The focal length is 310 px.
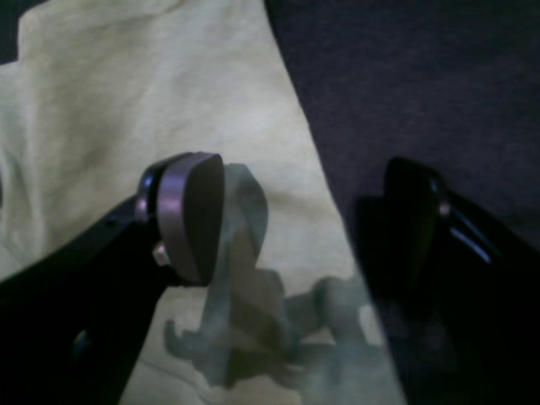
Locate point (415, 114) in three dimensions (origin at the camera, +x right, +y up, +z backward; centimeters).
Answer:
(5.6, 3.4, -11.4)

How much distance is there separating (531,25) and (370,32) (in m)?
0.06

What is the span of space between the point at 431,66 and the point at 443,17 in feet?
0.06

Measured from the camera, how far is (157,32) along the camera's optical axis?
0.479ft

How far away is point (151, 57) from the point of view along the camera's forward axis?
0.15m

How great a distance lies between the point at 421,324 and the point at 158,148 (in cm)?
14.3

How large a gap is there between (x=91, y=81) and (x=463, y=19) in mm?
167

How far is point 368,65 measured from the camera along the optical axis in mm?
118

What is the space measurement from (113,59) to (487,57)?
16.2cm

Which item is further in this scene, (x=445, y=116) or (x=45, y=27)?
(x=45, y=27)

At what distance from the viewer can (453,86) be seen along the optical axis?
0.355 ft

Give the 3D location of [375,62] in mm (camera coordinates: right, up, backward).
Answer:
(41, 55, -117)

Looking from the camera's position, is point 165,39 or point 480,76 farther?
point 165,39

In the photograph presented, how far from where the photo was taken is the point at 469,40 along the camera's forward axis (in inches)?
4.14

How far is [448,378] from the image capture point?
0.386ft

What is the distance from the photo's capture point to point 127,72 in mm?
154

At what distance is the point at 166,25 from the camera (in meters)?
0.14

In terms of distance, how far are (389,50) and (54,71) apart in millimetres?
161

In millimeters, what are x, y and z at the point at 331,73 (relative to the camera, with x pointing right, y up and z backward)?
(25, 52, -123)

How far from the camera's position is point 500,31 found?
10.2 cm

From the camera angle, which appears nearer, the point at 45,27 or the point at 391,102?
the point at 391,102
